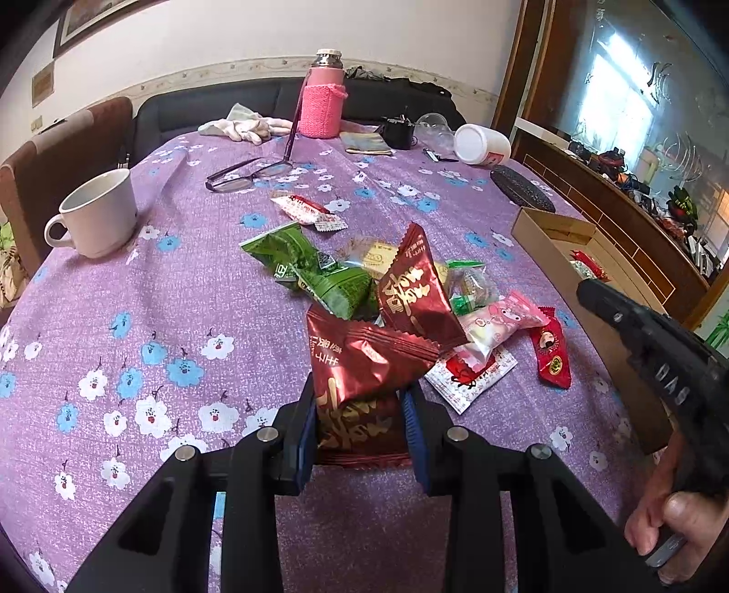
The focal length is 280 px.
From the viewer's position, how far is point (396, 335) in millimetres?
102

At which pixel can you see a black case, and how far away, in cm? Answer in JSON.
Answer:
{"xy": [522, 187], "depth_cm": 36.4}

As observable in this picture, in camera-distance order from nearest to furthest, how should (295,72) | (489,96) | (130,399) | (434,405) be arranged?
(434,405)
(130,399)
(295,72)
(489,96)

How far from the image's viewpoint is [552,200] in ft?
1.463

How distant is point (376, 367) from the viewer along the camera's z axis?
0.312ft

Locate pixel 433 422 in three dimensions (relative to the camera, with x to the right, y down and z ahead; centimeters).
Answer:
(2.3, 3.7, 8.3)

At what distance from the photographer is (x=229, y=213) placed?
249mm

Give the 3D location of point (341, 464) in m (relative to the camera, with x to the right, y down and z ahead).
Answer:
(-0.008, 0.065, 0.103)

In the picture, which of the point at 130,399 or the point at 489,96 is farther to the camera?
the point at 489,96

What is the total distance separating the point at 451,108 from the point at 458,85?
0.294 metres

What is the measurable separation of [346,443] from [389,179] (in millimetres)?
325

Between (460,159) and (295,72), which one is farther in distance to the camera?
(295,72)

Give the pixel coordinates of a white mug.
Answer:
(98, 215)

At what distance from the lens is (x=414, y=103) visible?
1.207m

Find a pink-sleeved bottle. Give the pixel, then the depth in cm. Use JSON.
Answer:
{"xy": [321, 101], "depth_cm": 40.7}

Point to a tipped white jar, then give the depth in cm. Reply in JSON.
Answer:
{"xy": [483, 144], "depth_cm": 43.0}

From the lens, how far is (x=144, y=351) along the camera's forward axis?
0.442ft

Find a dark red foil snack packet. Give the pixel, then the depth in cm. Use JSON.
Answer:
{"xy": [365, 361], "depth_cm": 9.6}

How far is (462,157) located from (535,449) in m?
0.560

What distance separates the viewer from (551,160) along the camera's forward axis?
3.091 feet

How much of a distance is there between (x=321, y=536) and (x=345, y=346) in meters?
0.088

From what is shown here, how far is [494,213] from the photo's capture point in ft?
1.091
